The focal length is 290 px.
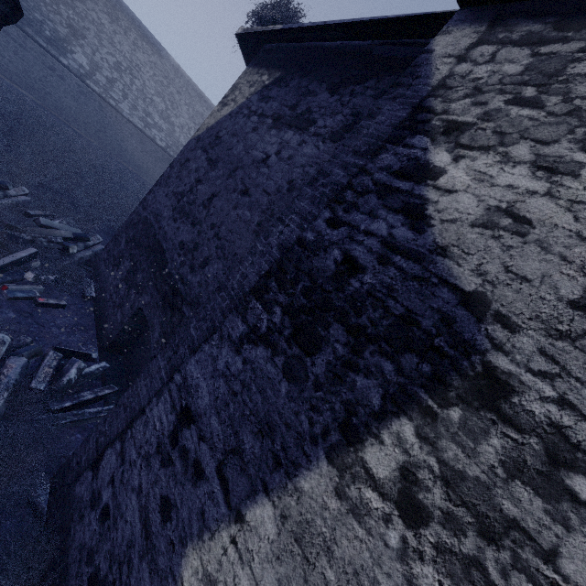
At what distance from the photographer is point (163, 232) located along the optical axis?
20.3 feet

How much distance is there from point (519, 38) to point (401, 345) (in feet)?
8.26

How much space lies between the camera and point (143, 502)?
252 cm

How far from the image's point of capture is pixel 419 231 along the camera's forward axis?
2053 mm

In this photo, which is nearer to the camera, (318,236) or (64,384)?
(318,236)

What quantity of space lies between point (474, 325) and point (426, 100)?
2046mm

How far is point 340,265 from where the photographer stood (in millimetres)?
2330

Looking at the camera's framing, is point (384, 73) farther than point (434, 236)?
Yes

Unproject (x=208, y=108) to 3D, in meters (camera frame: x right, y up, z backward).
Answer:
(-8.34, 18.17, -28.86)

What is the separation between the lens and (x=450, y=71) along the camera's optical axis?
249cm

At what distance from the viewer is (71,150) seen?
13.9 metres

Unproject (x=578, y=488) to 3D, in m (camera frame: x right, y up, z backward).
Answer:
(1.15, -0.79, -1.18)

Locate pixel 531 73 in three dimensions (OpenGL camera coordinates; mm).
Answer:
(1666, 1532, -2047)

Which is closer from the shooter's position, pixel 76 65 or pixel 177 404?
pixel 177 404

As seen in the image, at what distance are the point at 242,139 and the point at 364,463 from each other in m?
5.91

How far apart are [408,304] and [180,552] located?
7.84 feet

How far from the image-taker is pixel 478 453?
140 cm

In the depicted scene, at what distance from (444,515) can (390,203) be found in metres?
1.97

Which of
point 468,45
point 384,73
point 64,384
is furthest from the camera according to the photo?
point 64,384

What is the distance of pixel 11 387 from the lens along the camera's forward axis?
144 inches

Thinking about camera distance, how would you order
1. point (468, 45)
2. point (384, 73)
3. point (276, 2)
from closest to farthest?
point (468, 45) → point (384, 73) → point (276, 2)

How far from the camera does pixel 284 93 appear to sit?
5.53 metres

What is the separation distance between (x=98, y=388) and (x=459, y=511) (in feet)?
18.3
